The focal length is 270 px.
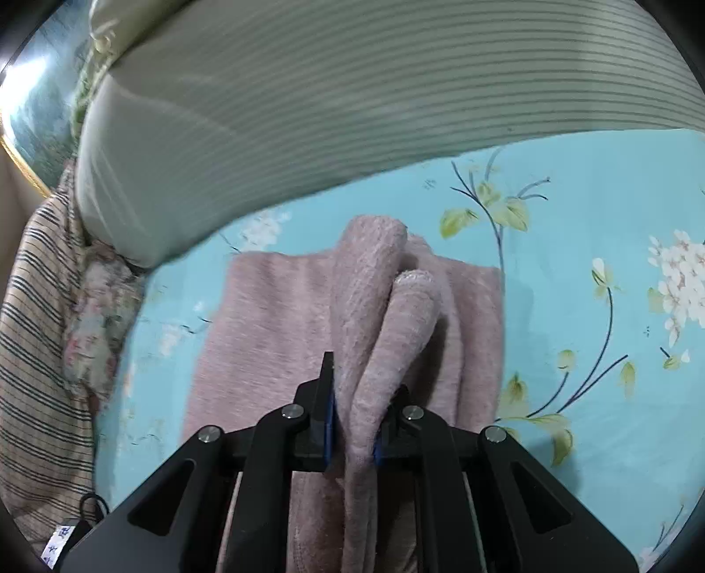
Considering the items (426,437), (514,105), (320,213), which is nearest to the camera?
(426,437)

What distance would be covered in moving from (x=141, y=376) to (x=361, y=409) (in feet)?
1.79

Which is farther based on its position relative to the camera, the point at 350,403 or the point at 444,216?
the point at 444,216

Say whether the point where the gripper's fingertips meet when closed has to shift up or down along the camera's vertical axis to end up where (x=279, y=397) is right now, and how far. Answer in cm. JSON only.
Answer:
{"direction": "down", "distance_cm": 3.3}

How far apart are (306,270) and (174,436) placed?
0.31 meters

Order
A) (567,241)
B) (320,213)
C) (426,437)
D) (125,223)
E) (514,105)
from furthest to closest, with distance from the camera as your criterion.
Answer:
(125,223), (320,213), (514,105), (567,241), (426,437)

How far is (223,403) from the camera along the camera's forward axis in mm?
175

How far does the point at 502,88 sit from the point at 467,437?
275 mm

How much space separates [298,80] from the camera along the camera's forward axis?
0.646 feet

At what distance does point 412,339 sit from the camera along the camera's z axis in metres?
0.09

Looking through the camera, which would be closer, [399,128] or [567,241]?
[567,241]

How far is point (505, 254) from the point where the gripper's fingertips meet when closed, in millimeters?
118

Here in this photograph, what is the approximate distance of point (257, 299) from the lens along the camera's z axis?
0.692ft

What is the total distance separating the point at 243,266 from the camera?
0.752ft

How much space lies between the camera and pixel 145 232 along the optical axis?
0.41 meters

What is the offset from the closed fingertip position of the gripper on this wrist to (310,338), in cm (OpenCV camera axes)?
(-2.8, -0.6, 5.0)

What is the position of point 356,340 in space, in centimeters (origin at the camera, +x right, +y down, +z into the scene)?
(0.2, 1.6, 9.1)

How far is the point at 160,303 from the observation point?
1.459 feet

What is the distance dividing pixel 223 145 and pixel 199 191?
95 mm

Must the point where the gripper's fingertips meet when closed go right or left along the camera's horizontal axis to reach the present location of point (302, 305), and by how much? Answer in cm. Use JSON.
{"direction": "left", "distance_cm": 3.6}

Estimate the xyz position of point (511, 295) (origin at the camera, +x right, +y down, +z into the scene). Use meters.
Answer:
(0.093, 0.002, 0.139)

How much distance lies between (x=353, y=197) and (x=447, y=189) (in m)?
0.10

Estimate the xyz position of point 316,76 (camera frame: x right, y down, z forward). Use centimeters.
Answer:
(-3.1, -19.9, 19.3)

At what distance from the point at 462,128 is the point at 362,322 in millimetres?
233

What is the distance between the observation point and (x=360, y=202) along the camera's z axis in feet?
0.89

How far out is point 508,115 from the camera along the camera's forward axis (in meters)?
0.19

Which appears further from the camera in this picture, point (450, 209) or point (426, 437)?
point (450, 209)
